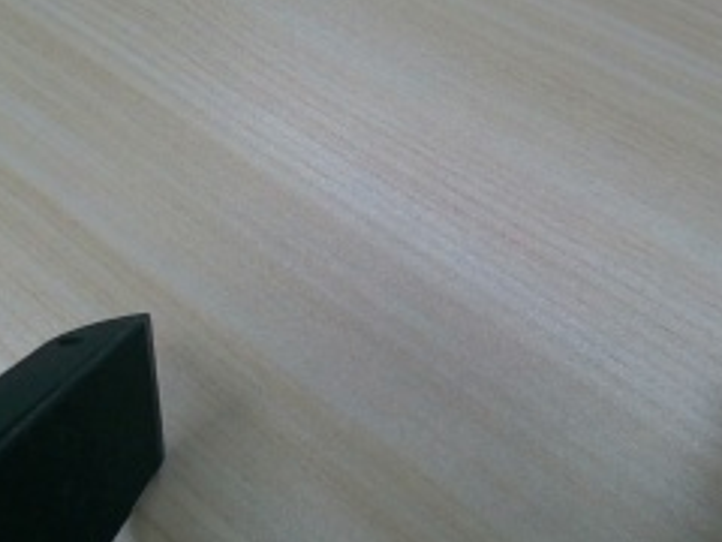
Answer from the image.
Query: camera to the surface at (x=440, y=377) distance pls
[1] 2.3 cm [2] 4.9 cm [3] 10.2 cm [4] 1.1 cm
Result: [3]
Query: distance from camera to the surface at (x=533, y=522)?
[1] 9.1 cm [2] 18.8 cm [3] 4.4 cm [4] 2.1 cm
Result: [1]
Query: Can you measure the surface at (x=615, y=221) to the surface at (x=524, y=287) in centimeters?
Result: 2.2 cm
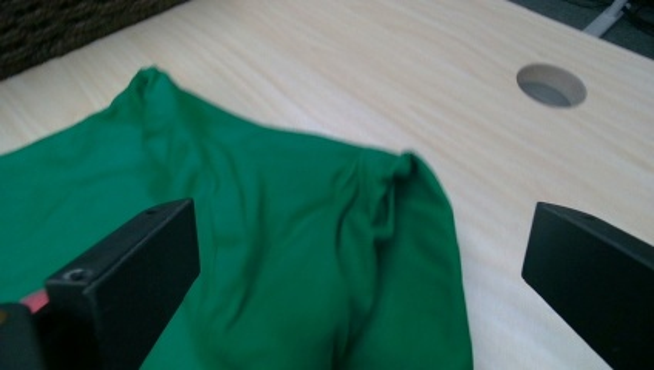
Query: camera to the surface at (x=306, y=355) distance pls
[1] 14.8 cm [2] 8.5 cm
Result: [1]
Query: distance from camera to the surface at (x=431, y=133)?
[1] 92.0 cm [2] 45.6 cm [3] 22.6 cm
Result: [3]
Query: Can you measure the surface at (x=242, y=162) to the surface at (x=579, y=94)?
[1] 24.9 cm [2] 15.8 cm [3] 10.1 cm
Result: [1]
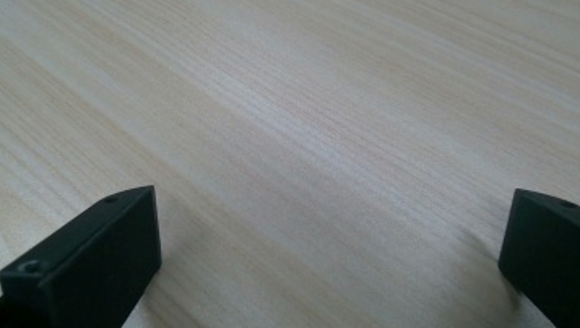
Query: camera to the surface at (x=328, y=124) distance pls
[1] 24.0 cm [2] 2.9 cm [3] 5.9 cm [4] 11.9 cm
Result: [4]
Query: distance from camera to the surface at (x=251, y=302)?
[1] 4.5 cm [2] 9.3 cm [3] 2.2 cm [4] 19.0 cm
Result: [2]
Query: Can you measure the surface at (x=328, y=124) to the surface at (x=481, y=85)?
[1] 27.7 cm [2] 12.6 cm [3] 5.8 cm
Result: [3]
